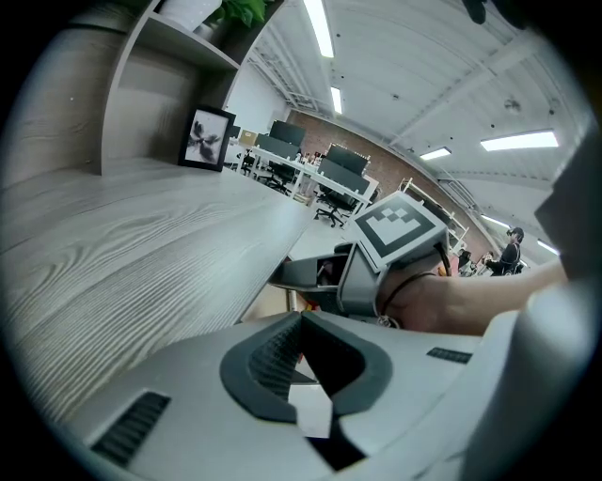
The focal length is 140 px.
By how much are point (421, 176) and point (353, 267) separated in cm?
538.1

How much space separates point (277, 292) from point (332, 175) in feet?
6.894

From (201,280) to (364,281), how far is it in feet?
0.389

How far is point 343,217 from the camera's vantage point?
10.055ft

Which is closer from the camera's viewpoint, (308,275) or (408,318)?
(408,318)

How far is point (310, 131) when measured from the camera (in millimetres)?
3917

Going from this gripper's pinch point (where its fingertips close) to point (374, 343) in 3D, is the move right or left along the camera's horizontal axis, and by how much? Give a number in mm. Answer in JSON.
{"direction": "right", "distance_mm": 29}

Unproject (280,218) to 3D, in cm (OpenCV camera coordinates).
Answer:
(-3.1, -3.2, 23.4)

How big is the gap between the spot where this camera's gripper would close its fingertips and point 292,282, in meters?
0.044

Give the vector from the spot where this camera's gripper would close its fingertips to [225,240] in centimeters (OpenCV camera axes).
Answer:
(-8.3, -5.1, 2.4)

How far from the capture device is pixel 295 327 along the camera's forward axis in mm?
90

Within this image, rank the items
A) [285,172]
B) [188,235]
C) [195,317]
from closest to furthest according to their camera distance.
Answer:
[195,317], [188,235], [285,172]

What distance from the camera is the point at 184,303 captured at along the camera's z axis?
7.0 cm

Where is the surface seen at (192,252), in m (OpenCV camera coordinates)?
(-0.091, 0.012, 0.104)

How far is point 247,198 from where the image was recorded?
0.248m

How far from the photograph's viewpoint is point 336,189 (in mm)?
2109

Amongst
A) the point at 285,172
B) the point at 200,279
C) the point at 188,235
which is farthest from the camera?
the point at 285,172

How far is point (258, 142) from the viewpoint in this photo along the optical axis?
2.092 metres

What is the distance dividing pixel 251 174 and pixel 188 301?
3382 mm

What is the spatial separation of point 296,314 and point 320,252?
161.6 centimetres

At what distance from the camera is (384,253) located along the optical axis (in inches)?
3.83

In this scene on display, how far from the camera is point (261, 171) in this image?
3678 mm

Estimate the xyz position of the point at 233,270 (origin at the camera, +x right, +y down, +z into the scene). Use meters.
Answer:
(-0.054, 0.027, 0.110)

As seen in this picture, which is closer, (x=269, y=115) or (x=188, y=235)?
(x=188, y=235)

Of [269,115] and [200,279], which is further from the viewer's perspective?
[269,115]

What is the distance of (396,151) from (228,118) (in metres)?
5.029

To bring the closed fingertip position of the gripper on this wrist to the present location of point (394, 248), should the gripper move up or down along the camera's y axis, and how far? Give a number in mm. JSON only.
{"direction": "up", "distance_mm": 45}
